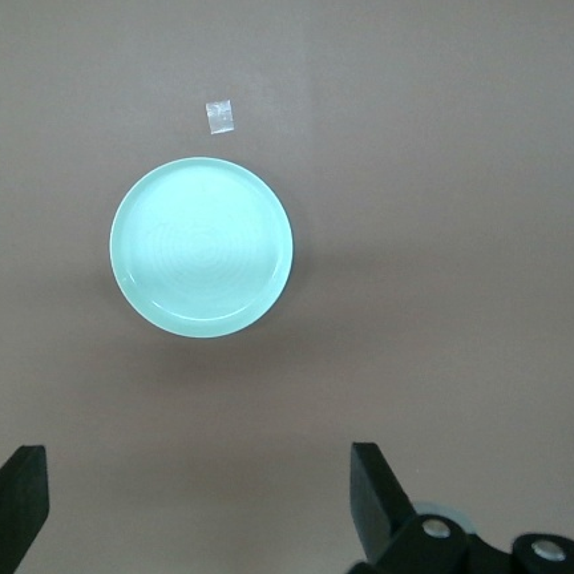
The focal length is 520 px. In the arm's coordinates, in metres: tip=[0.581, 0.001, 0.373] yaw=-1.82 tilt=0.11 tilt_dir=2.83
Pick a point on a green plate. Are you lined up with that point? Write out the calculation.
Green plate: at (202, 234)
Going straight down, the gripper lands at: (223, 248)
Error right in the image ~ -0.021 m
Error up in the image ~ 0.015 m
Image right, in the arm's axes = (cos(yaw), sin(yaw)) = (cos(-1.82), sin(-1.82)) = (-0.247, -0.969)
Image up, in the arm's axes = (-sin(yaw), cos(yaw)) = (0.969, -0.247)
Move = error right * image right + error up * image up = -0.021 * (-0.247, -0.969) + 0.015 * (0.969, -0.247) = (0.020, 0.017) m
Goal = tip + move = (0.581, 0.001) + (0.020, 0.017) = (0.601, 0.018) m
Distance to move = sqrt(0.020**2 + 0.017**2) = 0.026 m
Lined up (within 0.02 m)? 0.026 >= 0.02, so no
